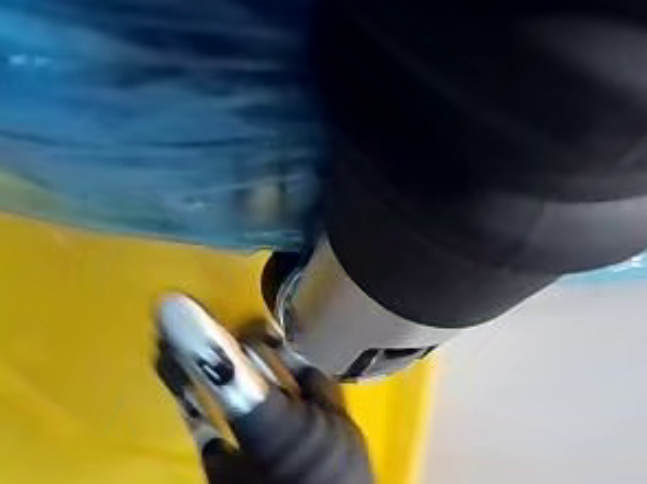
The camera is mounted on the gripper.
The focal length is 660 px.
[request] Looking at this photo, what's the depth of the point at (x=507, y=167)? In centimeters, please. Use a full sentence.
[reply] The point at (x=507, y=167) sits 8.1cm from the camera.
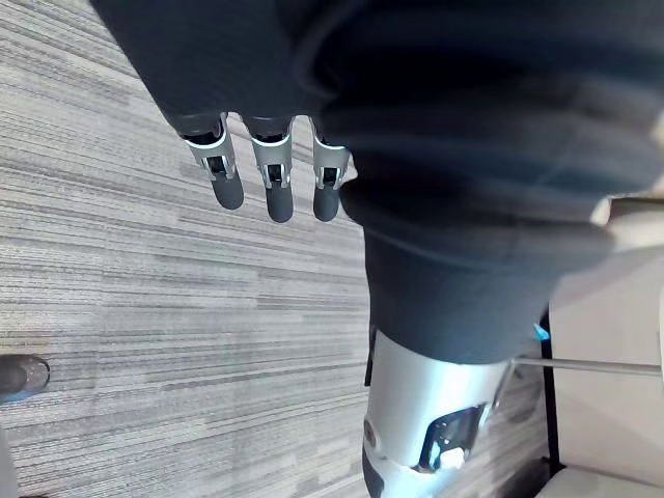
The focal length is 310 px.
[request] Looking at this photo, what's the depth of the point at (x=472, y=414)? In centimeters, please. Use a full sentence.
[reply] The point at (x=472, y=414) sits 7.9cm from the camera.
